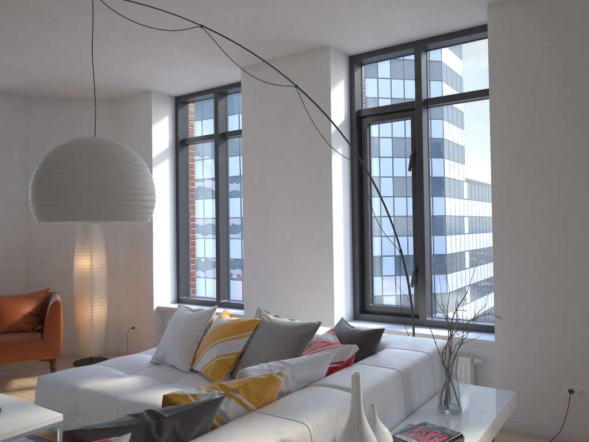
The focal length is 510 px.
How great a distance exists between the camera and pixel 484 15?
3815 mm

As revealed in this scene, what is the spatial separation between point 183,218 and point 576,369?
421cm

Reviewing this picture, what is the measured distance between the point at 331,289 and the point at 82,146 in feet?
8.28

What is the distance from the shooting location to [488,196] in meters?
4.07

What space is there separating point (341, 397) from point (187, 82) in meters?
4.19

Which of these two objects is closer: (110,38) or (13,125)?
(110,38)

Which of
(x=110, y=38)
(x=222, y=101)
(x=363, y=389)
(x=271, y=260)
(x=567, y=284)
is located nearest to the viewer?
(x=363, y=389)

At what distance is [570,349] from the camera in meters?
3.33

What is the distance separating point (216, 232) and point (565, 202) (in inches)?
136

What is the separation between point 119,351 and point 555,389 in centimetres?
456

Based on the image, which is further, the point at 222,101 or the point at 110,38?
the point at 222,101

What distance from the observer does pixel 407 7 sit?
3.66 meters

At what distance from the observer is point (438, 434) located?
2.12m

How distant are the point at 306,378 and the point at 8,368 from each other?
4.46 meters

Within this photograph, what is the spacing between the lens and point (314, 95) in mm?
4466

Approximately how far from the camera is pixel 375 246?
4631 millimetres

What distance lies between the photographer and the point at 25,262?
5822mm

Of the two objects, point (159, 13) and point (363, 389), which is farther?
point (159, 13)

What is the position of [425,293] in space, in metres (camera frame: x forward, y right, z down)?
(4.23, 1.09, 0.60)

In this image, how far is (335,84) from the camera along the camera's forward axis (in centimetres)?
444

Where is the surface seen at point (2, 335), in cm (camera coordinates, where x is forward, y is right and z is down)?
(476, -273, 106)

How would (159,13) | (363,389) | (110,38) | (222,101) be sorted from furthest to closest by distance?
(222,101) > (110,38) > (159,13) > (363,389)

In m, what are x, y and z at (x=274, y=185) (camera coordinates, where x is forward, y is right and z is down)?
(4.71, -0.19, -0.33)
